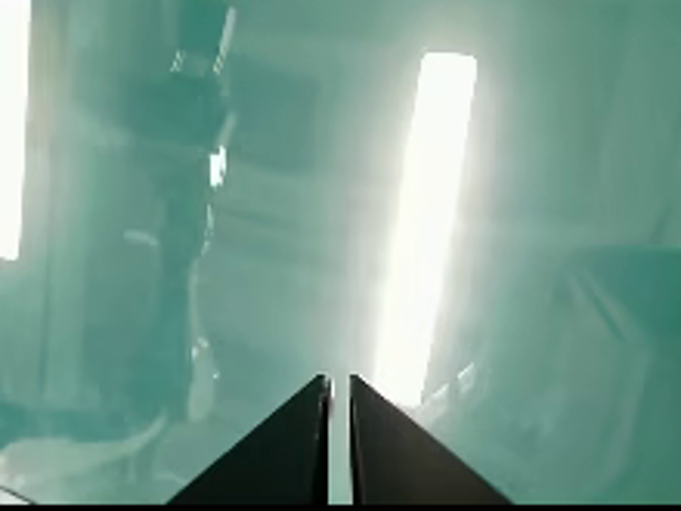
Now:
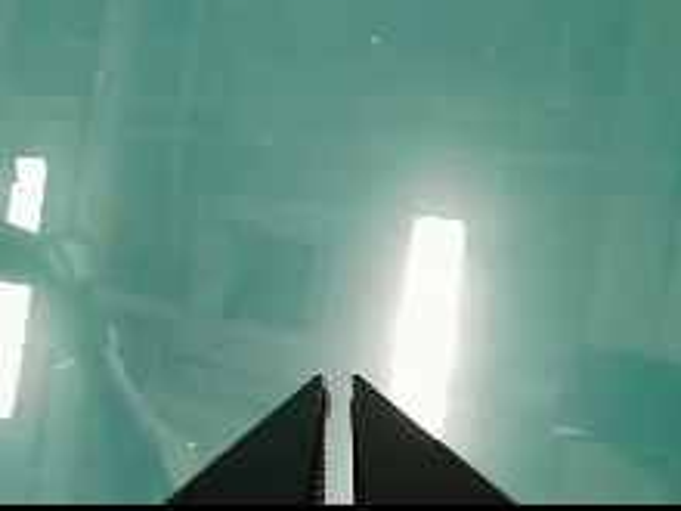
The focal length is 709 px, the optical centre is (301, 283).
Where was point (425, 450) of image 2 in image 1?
on the gripper
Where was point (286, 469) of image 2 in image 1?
on the gripper
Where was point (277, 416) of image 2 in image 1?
on the gripper
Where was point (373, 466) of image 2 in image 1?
on the gripper
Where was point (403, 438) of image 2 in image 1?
on the gripper
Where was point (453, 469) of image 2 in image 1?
on the gripper
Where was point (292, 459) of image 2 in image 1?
on the gripper
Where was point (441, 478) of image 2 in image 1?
on the gripper
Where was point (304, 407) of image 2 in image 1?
on the gripper
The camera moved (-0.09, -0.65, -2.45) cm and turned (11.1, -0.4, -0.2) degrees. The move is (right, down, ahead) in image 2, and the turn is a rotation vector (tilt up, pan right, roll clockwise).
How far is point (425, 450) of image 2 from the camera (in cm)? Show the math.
Same point in image 1: it moves with the camera, so can't triangulate
Depth by eye ≈ 12.2 cm
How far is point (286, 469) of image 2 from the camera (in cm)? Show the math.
Same point in image 1: it moves with the camera, so can't triangulate
Depth by eye ≈ 11.6 cm
